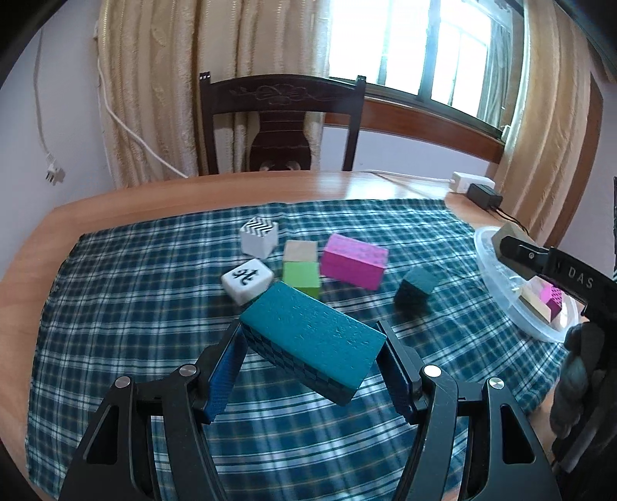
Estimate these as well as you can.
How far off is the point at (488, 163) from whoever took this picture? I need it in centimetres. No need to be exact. Roughly 81 centimetres.
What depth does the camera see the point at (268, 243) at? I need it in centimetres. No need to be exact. Its depth is about 24 centimetres.
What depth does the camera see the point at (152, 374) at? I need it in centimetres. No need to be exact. I'd say 14 centimetres.
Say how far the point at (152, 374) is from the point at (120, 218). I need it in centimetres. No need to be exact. I'd say 29 centimetres.
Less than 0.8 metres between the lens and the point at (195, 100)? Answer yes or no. Yes
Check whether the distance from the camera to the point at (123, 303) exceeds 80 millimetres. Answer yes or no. Yes
